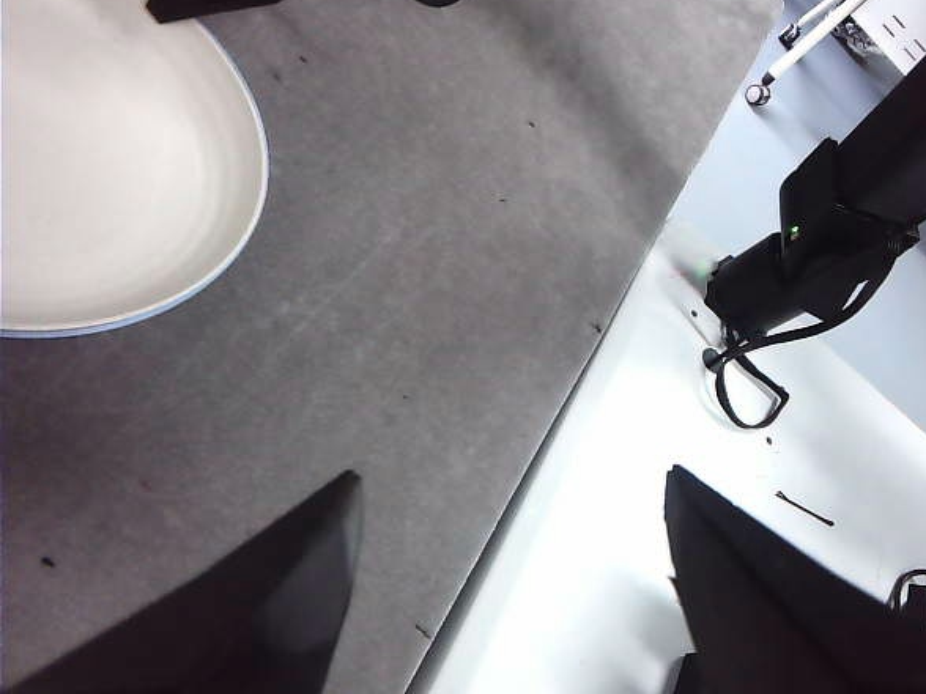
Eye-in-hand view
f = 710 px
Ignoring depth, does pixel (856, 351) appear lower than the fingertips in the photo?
no

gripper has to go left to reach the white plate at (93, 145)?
yes

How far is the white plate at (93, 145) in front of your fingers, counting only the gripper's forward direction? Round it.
0.23 m

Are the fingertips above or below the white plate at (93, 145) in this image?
below

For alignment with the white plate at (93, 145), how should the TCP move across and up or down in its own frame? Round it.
0.19 m left; 0.03 m up

